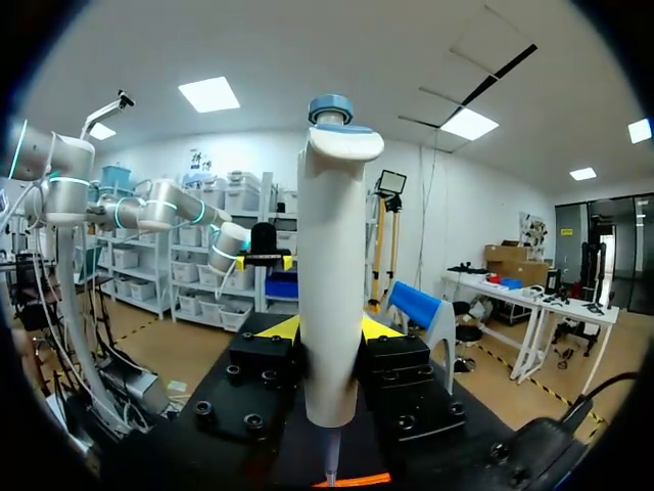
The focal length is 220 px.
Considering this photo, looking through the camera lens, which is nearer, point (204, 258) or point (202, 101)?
point (202, 101)

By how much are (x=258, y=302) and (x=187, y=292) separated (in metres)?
1.121

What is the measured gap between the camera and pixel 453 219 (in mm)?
2879

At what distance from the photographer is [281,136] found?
2.661 meters

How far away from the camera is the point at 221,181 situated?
83.51 inches

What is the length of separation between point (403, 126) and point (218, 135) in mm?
2581

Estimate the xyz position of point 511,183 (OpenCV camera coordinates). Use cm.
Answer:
(353.5, -108.4, 303.7)

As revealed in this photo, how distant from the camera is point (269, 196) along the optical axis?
83.48 inches

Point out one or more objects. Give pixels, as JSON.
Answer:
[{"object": "pipette", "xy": [331, 256]}]

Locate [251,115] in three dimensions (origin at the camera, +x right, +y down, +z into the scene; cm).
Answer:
(-100.3, -155.7, 226.5)

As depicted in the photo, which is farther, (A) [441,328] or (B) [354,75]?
(B) [354,75]

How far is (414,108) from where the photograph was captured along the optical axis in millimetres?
1962

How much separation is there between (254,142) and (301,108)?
858 mm

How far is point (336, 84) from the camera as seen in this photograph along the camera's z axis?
1.709 metres

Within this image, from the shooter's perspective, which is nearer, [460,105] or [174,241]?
[460,105]

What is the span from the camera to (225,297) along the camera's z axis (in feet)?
7.579

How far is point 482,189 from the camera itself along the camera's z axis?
9.684 feet

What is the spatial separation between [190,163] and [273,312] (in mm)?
2408
